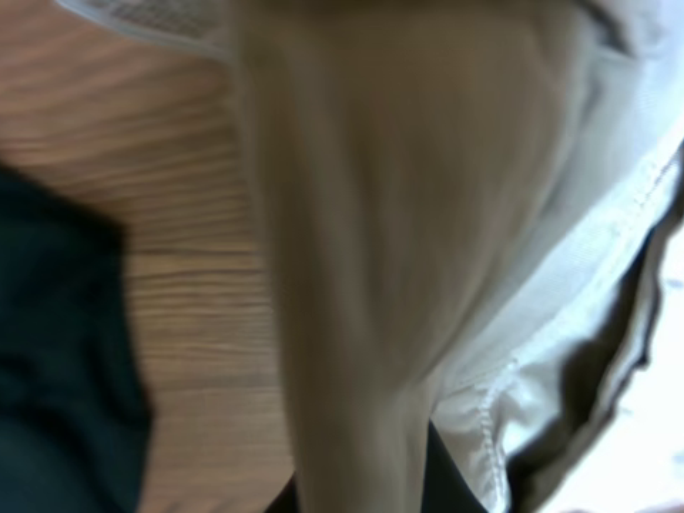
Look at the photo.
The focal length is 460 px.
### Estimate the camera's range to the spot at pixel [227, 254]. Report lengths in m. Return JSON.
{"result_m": 0.214}

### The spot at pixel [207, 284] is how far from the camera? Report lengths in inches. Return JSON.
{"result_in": 8.7}

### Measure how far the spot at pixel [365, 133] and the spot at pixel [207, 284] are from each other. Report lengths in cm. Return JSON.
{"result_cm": 10.2}

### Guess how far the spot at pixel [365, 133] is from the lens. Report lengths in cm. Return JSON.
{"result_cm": 18.2}

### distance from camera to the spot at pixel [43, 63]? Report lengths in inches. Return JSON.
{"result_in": 7.3}

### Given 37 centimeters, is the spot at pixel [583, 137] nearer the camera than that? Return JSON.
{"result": true}

